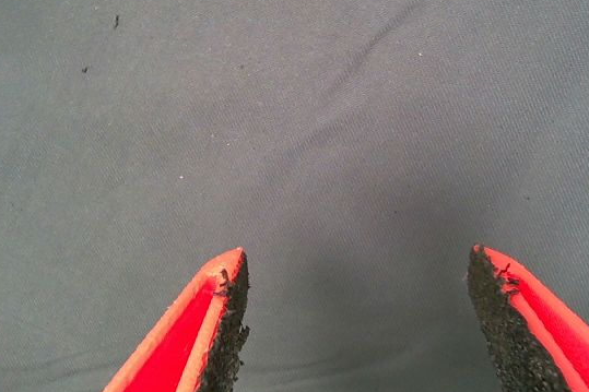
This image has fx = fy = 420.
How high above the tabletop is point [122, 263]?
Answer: It's 0.0 centimeters up.
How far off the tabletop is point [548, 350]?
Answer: It's 9.7 centimeters up.
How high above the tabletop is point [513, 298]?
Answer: It's 8.7 centimeters up.
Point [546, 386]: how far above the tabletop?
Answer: Its height is 9.7 centimeters.
